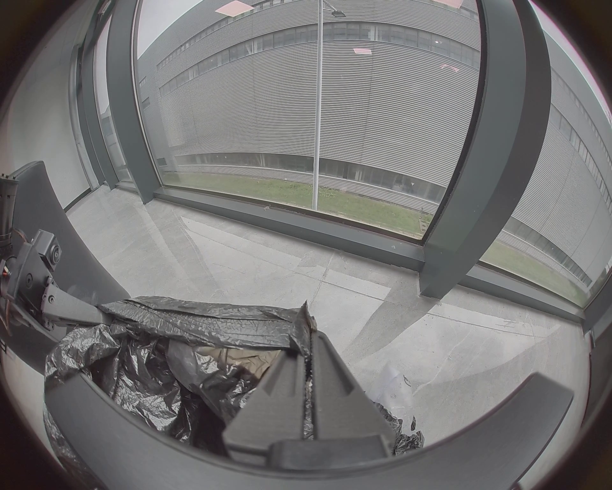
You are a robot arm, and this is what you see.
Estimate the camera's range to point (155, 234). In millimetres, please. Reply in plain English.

Point (155, 234) appears at a camera distance of 513 mm.

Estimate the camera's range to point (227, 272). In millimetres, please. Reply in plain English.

Point (227, 272) appears at a camera distance of 394 mm.

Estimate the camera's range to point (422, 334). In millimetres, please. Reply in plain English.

Point (422, 334) appears at a camera distance of 268 mm.

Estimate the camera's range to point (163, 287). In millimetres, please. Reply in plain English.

Point (163, 287) appears at a camera distance of 353 mm.

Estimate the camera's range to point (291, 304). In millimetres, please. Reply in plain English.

Point (291, 304) appears at a camera distance of 337 mm.

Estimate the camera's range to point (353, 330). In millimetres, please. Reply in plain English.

Point (353, 330) appears at a camera distance of 291 mm.

